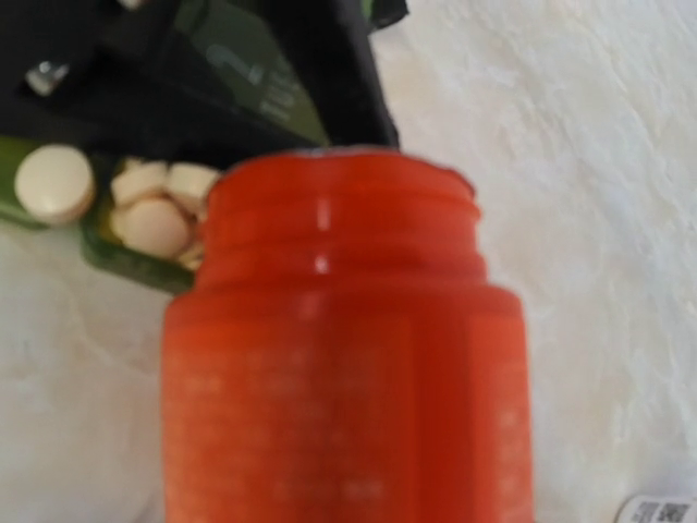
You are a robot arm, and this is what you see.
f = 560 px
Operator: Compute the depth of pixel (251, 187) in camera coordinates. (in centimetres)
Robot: It's about 6.9 centimetres away.
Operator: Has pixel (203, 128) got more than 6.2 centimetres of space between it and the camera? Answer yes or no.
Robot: Yes
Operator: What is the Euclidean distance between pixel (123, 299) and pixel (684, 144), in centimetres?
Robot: Best guess: 27.6 centimetres.
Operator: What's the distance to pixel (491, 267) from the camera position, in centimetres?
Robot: That's 16.1 centimetres.
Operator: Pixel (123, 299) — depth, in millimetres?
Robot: Somewhere near 107 millimetres.
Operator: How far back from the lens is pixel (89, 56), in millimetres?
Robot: Close to 76 millimetres.
